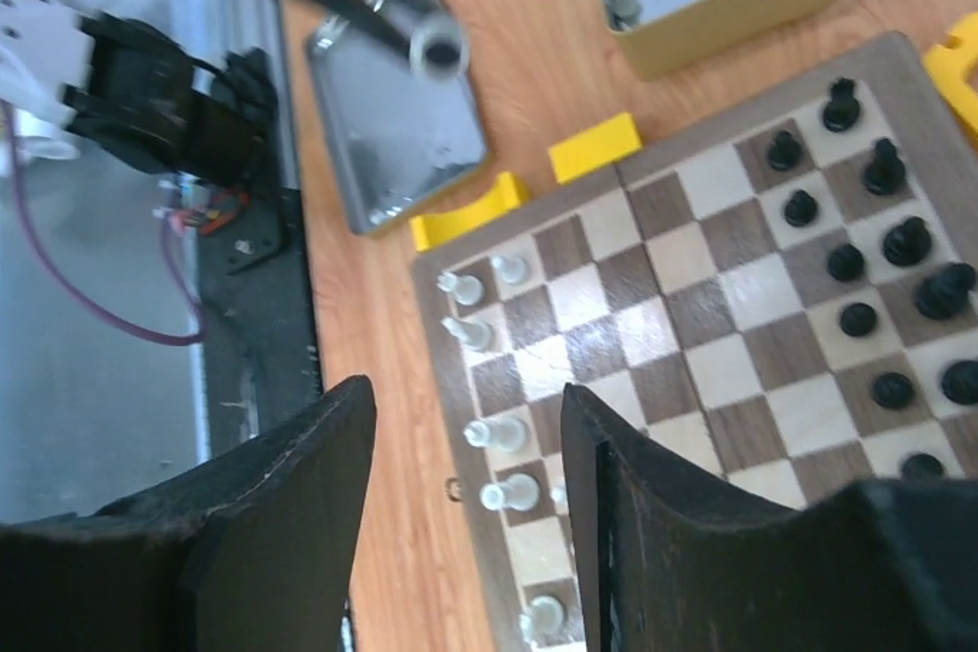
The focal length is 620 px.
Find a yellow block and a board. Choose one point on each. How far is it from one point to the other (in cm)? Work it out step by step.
Yellow block: at (595, 147), depth ≈ 34.8 cm
Board: at (679, 300), depth ≈ 31.0 cm
Gap in the image plane ≈ 9.5 cm
Depth gap = 34.8 − 31.0 = 3.8 cm
Straight-line distance = √(gap in the image plane² + depth gap²) = √(9.5² + 3.8²) = 10.2 cm
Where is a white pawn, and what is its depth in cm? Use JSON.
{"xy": [515, 494], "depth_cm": 31.8}
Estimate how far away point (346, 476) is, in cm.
12.1
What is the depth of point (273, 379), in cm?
46.9
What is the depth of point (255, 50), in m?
0.542
